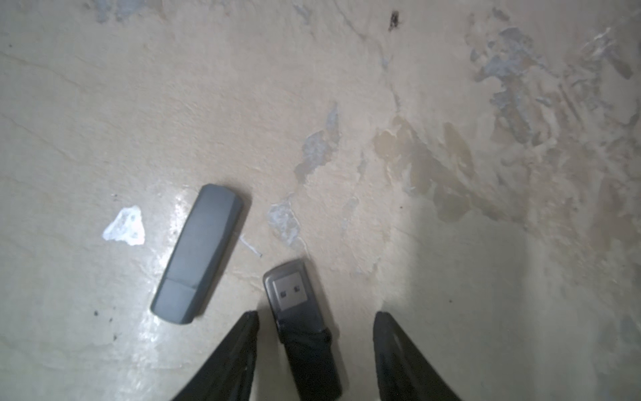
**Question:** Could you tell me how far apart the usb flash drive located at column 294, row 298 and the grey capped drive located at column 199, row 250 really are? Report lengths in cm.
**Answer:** 4.5 centimeters

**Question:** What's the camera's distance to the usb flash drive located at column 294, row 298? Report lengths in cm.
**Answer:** 9.6 centimeters

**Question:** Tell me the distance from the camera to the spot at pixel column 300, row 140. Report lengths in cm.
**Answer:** 11.4 centimeters

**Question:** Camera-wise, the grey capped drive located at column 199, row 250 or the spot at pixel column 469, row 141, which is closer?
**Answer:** the grey capped drive located at column 199, row 250

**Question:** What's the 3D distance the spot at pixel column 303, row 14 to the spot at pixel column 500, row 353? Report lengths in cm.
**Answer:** 19.0 centimeters

